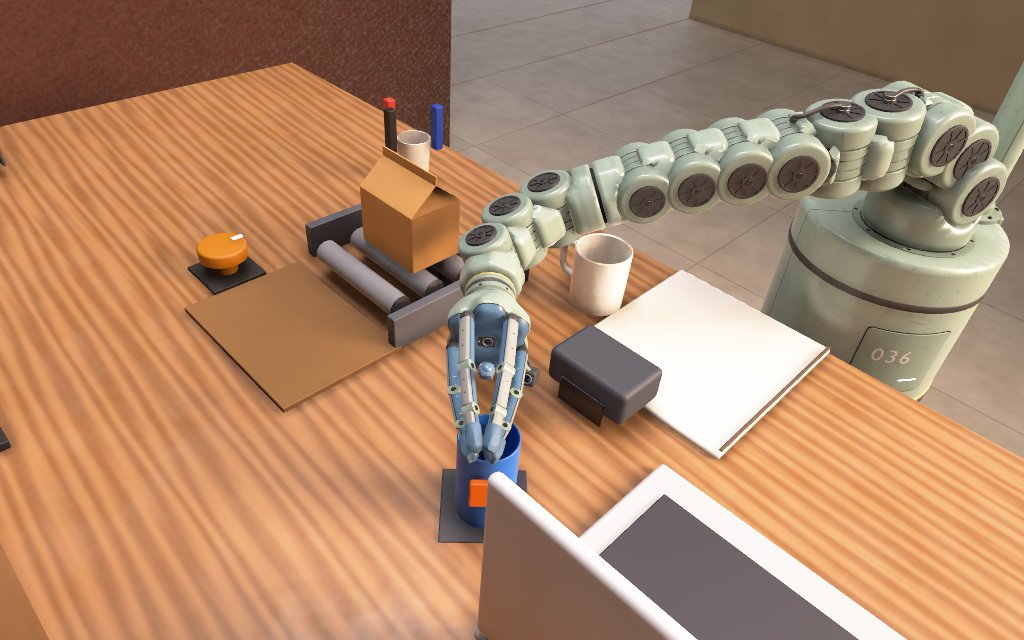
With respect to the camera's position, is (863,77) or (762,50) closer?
(863,77)

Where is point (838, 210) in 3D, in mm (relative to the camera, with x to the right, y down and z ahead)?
(489, -164, 1061)

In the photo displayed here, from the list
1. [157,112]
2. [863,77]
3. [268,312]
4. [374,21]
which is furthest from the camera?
[863,77]

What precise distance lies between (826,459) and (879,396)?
16.2 centimetres

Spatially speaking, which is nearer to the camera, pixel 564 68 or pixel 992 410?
pixel 992 410

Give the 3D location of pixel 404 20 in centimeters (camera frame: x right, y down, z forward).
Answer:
(-40.4, -112.5, 266.5)

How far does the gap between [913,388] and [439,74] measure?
232.1 cm

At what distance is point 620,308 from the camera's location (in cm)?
106.0

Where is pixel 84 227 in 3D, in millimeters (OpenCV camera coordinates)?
(-688, -149, 1141)

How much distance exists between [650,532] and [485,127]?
2864mm

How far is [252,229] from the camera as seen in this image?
117.0cm

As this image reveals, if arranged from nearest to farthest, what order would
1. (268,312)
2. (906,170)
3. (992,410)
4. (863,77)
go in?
1. (906,170)
2. (268,312)
3. (992,410)
4. (863,77)

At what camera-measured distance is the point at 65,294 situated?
3.306 feet

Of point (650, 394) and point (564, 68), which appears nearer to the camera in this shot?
point (650, 394)

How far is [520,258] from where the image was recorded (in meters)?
0.87

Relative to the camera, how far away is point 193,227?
116.3 centimetres

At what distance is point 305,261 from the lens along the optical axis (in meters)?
1.11

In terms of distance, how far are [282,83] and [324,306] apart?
878 millimetres

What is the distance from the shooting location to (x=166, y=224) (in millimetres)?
1164

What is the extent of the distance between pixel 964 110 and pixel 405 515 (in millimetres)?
807

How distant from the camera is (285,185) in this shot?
1.29 meters

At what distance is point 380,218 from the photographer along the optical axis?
1.01m

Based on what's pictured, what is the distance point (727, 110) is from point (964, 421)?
2207 mm
